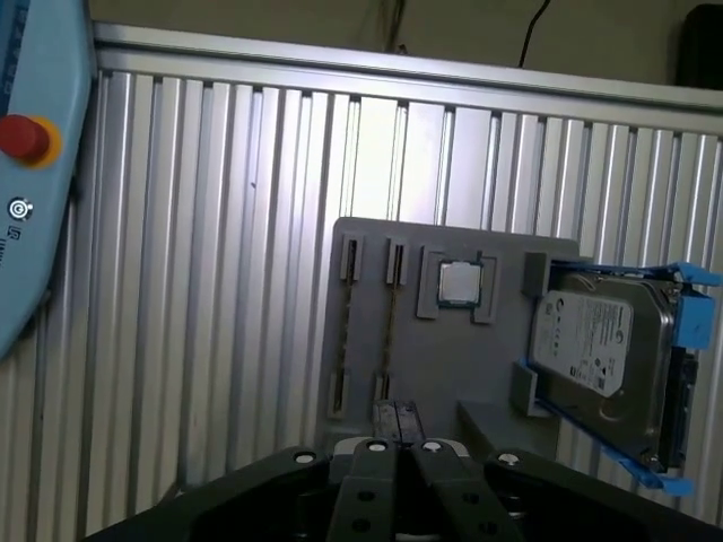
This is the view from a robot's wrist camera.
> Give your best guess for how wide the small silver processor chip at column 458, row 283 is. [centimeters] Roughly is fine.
It's about 3 centimeters across.
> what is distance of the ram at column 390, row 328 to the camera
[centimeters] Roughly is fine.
Approximately 36 centimeters.
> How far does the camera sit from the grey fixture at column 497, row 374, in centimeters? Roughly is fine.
That's 37 centimeters.
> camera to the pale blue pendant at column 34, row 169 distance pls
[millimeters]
Estimated at 318 millimeters.
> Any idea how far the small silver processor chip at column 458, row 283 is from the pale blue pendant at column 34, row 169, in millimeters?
It's about 325 millimeters.
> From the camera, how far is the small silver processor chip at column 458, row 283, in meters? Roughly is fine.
The camera is 0.36 meters from the small silver processor chip at column 458, row 283.
